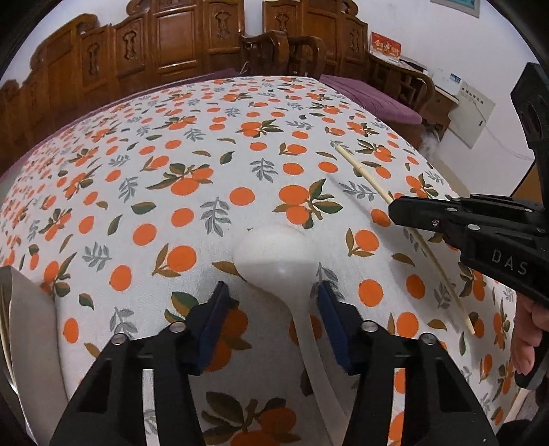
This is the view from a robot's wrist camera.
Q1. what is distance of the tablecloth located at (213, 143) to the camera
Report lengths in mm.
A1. 221

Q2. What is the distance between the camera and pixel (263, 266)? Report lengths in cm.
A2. 12.2

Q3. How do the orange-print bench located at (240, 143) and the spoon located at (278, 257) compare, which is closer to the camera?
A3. spoon

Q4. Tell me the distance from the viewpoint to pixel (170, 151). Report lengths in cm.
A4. 21.0

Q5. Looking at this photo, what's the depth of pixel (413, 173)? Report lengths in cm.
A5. 23.0

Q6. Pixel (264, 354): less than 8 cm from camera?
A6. nope

